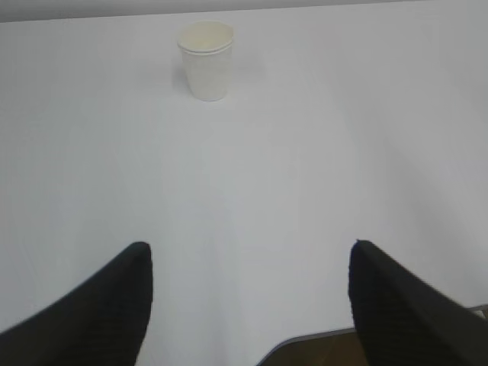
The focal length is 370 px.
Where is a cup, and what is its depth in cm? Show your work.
Position in the image: (207, 62)
Endpoints: (205, 21), (205, 101)
Size in pixels = 101 - 21 = 80 px
Real size: about 10.3 cm
Depth = focal length * real size / size in pixels = 370 * 10.3 / 80 = 47.6 cm
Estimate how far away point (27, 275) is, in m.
0.355
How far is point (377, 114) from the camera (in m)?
0.510
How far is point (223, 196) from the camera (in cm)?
41.9
